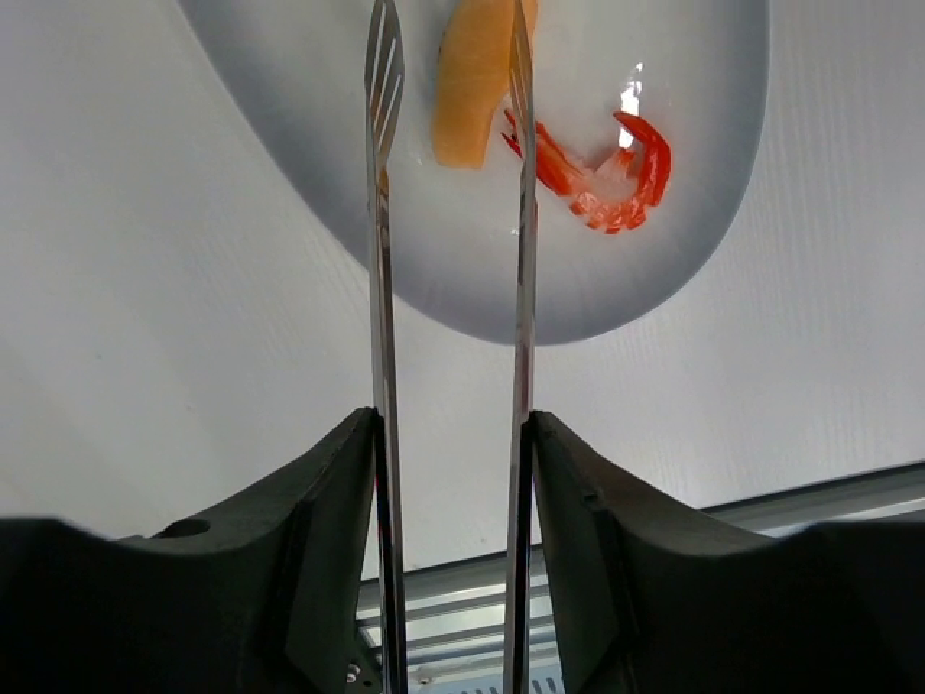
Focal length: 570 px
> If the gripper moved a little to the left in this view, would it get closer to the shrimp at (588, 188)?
no
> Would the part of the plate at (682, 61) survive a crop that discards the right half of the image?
no
